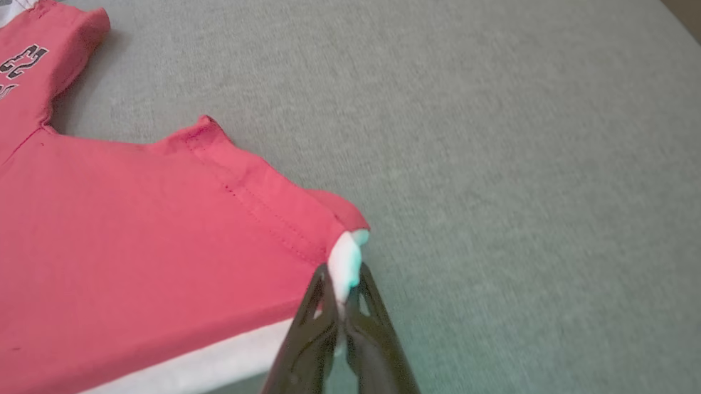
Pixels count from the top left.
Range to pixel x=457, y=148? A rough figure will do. 8 inches
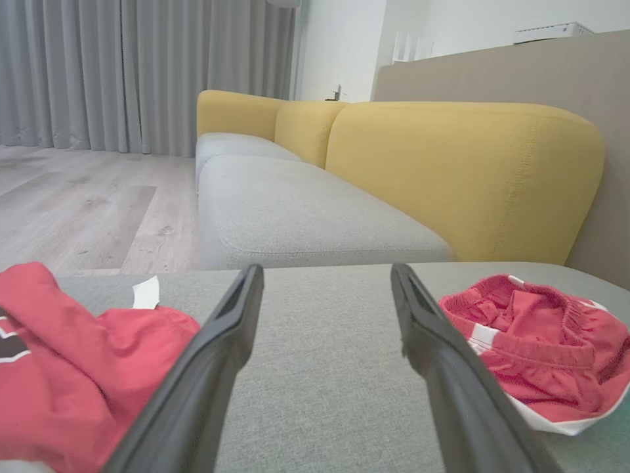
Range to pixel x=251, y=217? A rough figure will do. 27 inches
